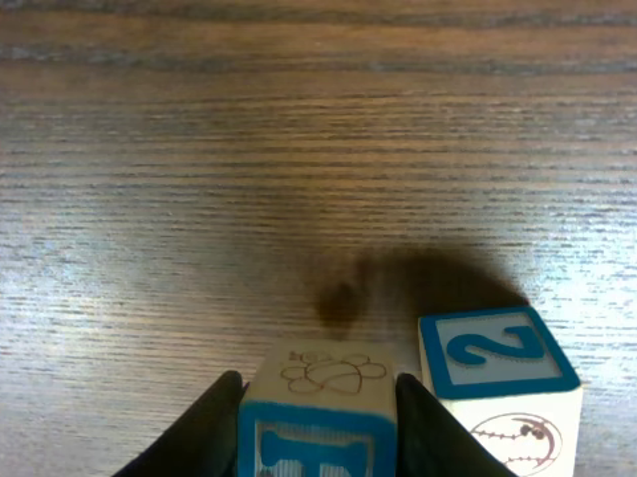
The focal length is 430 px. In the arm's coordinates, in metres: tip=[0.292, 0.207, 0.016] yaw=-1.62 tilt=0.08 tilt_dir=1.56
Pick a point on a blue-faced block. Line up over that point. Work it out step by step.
Blue-faced block: at (317, 406)
Spot straight below the gripper: (315, 394)
Error right in the picture ≈ 0.001 m
Error up in the picture ≈ 0.012 m, after correcting for the viewing angle (in raw pixels, the point is below the landing spot)
Picture right, in the arm's axes = (cos(yaw), sin(yaw)) = (cos(-1.62), sin(-1.62)) = (-0.049, -0.999)
Picture up, in the arm's axes = (-sin(yaw), cos(yaw)) = (0.999, -0.049)
Move = error right × picture right + error up × picture up = 0.001 × (-0.049, -0.999) + 0.012 × (0.999, -0.049) = (0.012, -0.002) m
New position = tip + move = (0.292, 0.207) + (0.012, -0.002) = (0.304, 0.205) m
Length of the move = √(0.012² + (-0.002)²) = 0.012 m
Lined up already (within 0.02 m)? 0.012 < 0.02, so yes
